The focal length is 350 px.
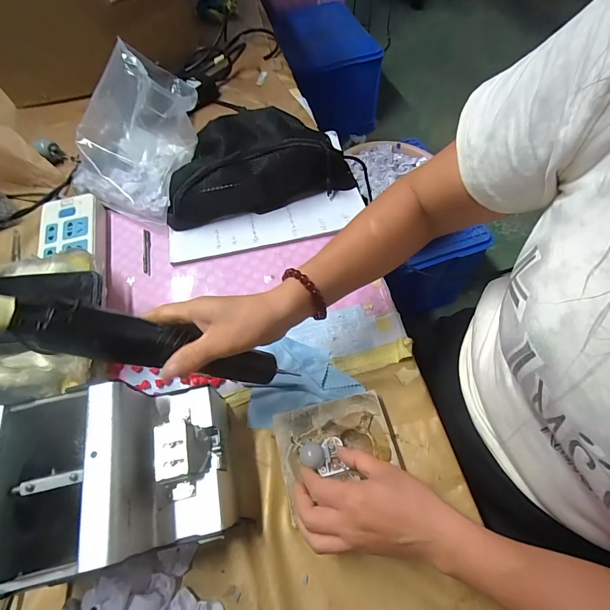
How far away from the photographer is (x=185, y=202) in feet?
1.648

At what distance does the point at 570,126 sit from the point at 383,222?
0.514 feet

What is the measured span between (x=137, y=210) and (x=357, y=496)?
1.641 feet

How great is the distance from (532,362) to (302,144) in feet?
1.364

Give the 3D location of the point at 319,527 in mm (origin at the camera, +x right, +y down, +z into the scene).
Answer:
(12, 186, 293)

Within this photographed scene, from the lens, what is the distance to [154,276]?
0.507m

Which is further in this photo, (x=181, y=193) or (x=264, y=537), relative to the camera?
(x=181, y=193)

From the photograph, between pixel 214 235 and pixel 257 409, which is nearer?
pixel 257 409

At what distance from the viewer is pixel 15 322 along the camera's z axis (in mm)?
239

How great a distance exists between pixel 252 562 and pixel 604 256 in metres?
0.378

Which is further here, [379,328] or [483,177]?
[379,328]

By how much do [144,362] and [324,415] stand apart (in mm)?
189

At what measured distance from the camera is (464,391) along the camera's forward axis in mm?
381

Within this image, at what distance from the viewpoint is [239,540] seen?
0.347 m

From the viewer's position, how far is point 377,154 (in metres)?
1.037

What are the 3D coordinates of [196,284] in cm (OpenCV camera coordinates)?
(-15.0, -2.9, 48.7)

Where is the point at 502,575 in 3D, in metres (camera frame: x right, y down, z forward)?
(0.142, 0.194, 0.252)

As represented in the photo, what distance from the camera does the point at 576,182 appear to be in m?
0.203

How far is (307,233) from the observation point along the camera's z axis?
51.4cm

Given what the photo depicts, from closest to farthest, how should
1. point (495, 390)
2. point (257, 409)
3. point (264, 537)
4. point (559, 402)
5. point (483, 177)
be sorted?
point (559, 402) → point (483, 177) → point (495, 390) → point (264, 537) → point (257, 409)

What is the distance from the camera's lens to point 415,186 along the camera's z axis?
0.334 m

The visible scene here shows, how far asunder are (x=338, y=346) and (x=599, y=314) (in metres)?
0.282

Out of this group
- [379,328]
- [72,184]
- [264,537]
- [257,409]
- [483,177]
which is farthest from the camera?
[72,184]
